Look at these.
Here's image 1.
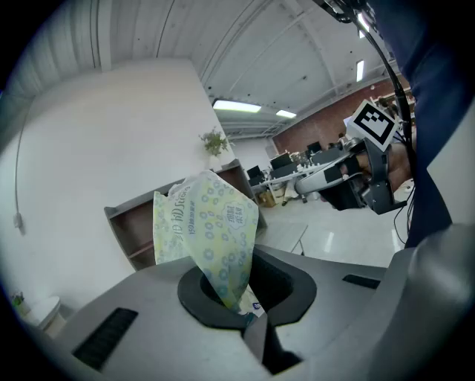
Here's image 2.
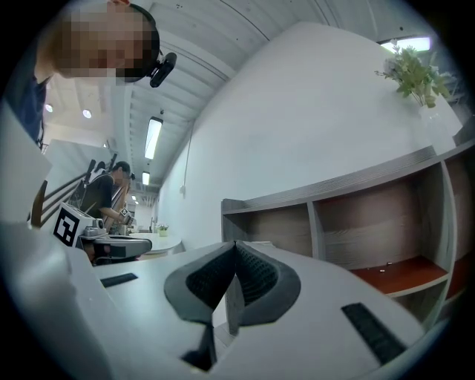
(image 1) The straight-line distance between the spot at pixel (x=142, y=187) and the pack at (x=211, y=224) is 75.3 cm.
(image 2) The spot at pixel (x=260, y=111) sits 55.2 cm from the camera.
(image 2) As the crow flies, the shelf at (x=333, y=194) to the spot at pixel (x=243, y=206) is 36.6 cm.
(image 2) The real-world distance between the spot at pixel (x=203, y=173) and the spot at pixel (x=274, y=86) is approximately 83.4 cm.
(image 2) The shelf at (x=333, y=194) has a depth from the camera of 17.6 cm.
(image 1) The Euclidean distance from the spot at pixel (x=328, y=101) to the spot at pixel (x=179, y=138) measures 511.2 cm.
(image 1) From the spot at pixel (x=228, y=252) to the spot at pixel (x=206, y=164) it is 82.7 cm.
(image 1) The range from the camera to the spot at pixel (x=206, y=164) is 82.9 cm.
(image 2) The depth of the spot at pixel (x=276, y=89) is 48.0 cm.
